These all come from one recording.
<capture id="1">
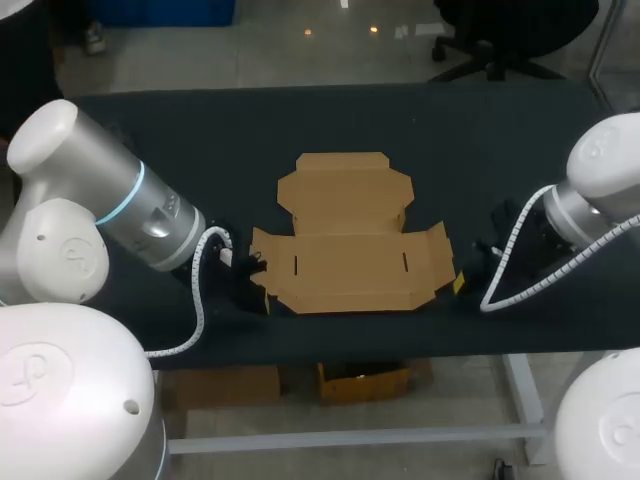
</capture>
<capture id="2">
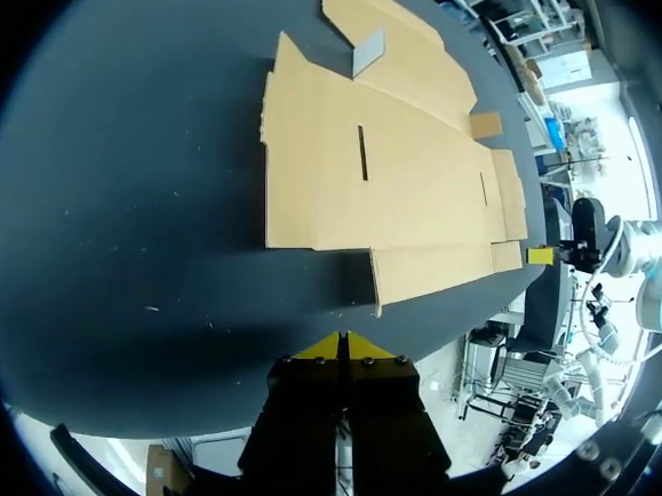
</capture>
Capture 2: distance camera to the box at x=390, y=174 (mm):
175
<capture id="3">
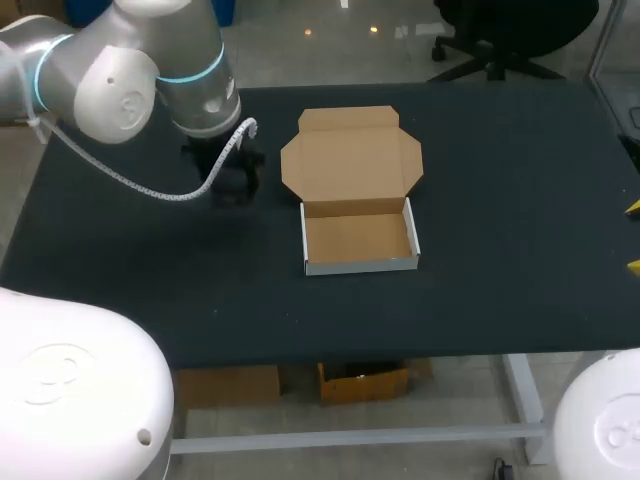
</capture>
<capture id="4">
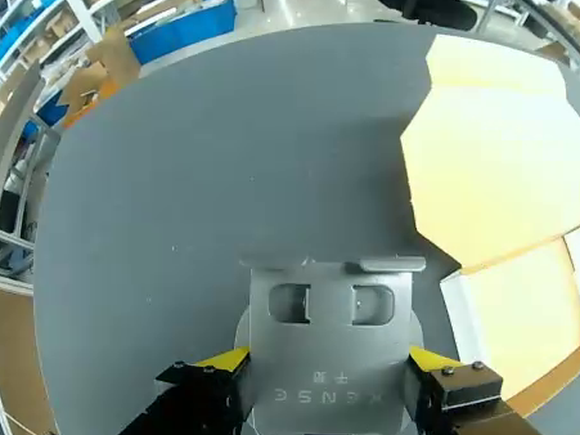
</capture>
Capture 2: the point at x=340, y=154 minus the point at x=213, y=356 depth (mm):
43
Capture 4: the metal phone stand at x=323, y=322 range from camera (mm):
90
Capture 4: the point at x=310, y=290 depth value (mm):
94
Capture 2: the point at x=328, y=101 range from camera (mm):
151
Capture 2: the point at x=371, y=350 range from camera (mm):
90
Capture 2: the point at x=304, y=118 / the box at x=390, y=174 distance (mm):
79
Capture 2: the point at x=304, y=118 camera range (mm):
135
